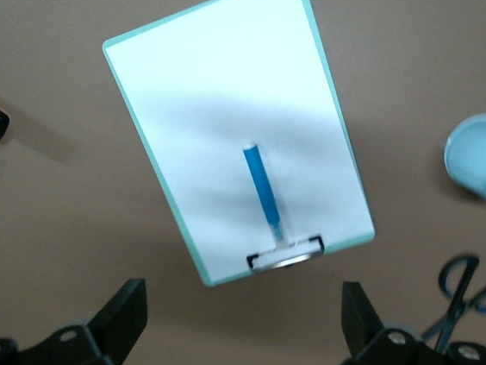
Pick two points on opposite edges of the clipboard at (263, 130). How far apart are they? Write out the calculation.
True size ≈ 22.2 cm
Edges: (155, 171), (338, 102)
Apparent size = sqrt((338 - 155)^2 + (171 - 102)^2) = 196 px
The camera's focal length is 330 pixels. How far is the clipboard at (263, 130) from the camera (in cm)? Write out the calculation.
Distance = focal length * true size / apparent size = 330 * 22.2 / 196 = 37.4 cm
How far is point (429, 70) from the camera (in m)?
0.353
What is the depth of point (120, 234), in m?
0.411
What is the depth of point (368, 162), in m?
0.380
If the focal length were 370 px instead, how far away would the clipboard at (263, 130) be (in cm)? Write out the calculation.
Distance = focal length * true size / apparent size = 370 * 22.2 / 196 = 41.9 cm
